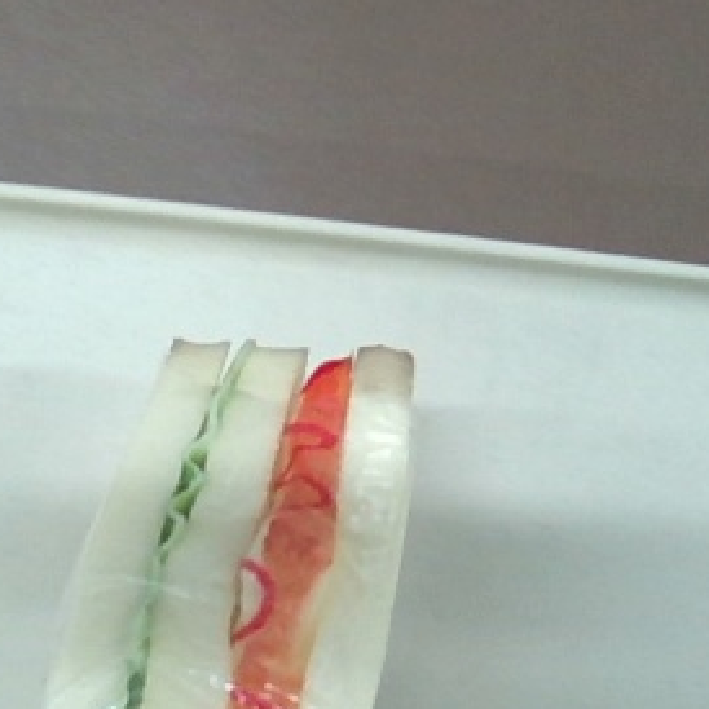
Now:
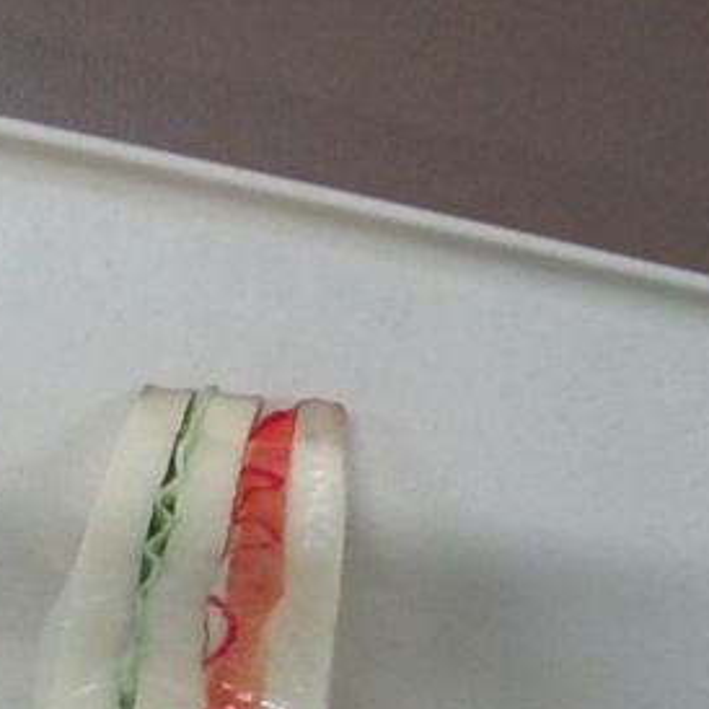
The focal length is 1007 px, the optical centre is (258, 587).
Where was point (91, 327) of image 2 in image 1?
hidden
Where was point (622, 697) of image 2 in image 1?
out of view
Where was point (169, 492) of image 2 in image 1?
moved
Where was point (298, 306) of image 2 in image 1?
[498, 346]
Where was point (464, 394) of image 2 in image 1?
[648, 409]
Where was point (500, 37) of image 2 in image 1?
[664, 92]
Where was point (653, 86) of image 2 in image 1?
out of view
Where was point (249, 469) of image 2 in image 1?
moved
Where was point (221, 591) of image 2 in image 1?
moved
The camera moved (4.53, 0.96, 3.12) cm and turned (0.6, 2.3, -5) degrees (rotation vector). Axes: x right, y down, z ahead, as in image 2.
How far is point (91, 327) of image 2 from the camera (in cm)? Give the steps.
Match in image 1: hidden, so can't triangulate
Depth by eye ~ 21.8 cm
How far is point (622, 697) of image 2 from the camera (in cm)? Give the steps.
Match in image 1: out of view, so can't triangulate
Depth by eye ~ 24.3 cm
